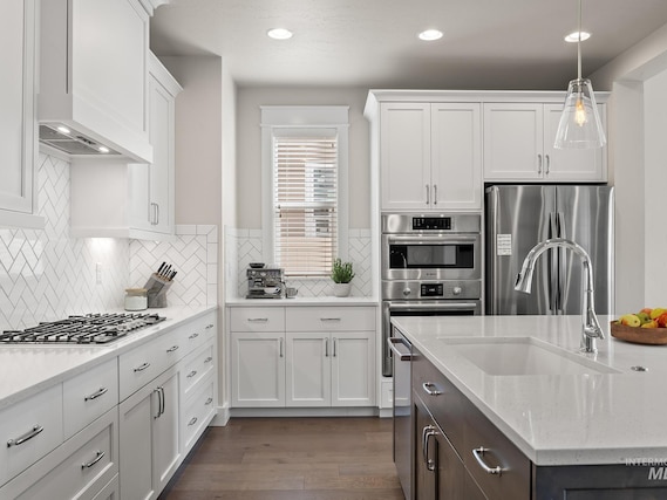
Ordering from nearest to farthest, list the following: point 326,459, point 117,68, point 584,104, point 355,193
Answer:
point 584,104 < point 117,68 < point 326,459 < point 355,193

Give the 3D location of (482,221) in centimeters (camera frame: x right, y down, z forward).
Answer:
(114, -22, 396)

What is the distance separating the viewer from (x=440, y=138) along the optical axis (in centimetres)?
397

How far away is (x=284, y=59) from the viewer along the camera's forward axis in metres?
3.92

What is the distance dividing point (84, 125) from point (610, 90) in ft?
12.4

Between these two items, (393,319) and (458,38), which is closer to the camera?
(393,319)

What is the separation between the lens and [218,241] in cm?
391

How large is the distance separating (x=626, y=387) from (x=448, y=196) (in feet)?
9.13

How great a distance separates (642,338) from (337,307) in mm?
2368

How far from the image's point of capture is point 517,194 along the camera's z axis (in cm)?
378

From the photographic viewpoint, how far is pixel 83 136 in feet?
7.45

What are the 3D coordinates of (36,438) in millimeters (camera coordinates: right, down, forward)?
(-834, 531, 1455)

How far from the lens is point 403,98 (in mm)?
3969

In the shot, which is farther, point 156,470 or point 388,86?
point 388,86

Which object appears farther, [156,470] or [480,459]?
[156,470]

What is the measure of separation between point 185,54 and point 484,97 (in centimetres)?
229

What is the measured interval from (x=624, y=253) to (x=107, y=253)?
12.2 ft

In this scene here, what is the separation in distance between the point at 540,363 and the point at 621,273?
2.34 metres

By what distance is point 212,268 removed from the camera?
12.7 ft

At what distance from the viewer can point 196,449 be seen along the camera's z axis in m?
3.39

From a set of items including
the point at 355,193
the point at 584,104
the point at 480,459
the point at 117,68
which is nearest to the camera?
the point at 480,459

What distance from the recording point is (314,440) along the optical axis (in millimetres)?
3537

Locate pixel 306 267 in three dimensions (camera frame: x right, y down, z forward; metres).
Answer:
(-0.24, 0.16, 4.67)
